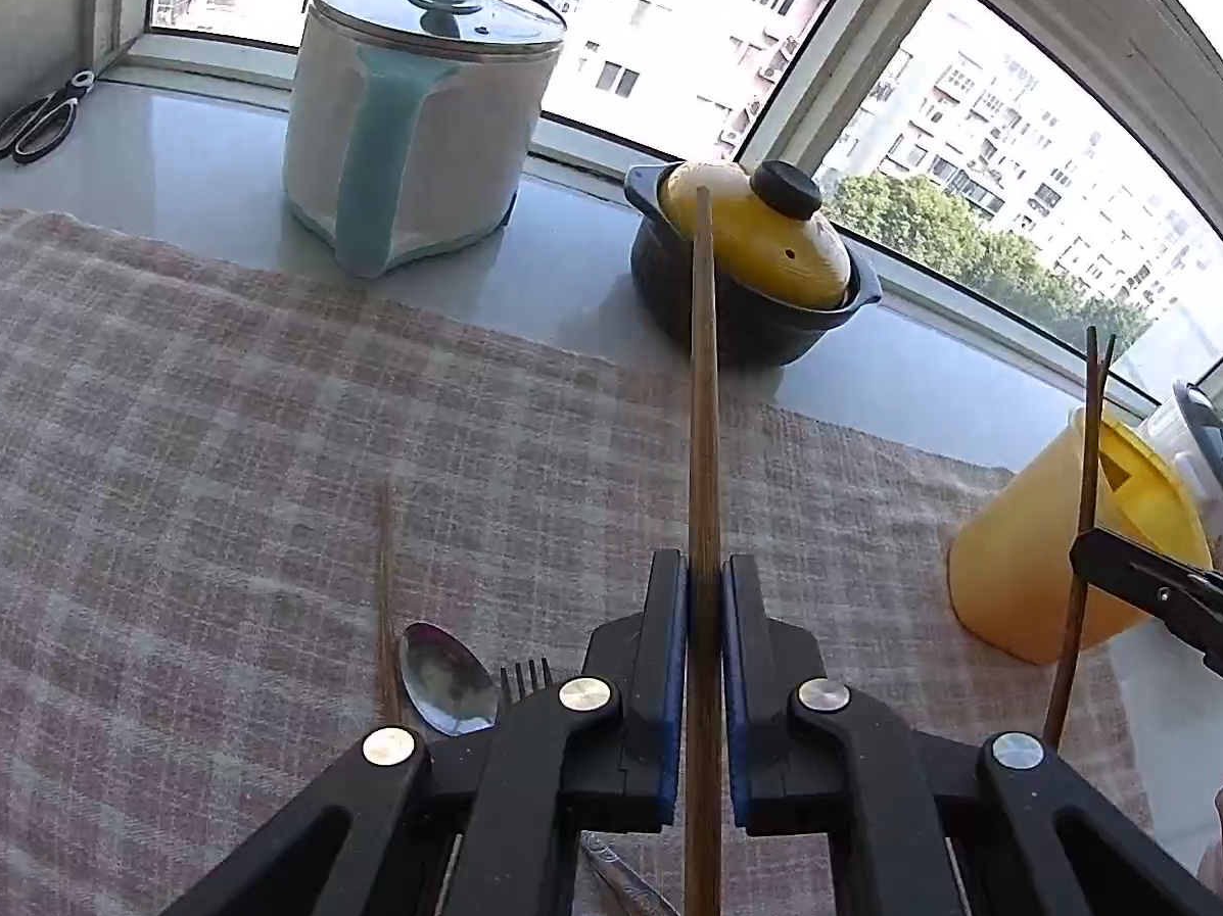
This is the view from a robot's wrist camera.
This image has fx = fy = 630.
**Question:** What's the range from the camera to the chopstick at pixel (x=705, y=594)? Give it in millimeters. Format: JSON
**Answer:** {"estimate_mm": 112}

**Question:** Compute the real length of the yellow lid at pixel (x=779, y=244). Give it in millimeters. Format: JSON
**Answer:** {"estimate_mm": 140}

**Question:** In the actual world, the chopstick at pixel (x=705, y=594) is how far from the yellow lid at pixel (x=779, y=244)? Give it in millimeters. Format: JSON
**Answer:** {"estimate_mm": 303}

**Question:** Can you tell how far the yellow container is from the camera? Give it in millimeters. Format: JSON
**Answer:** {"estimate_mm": 343}

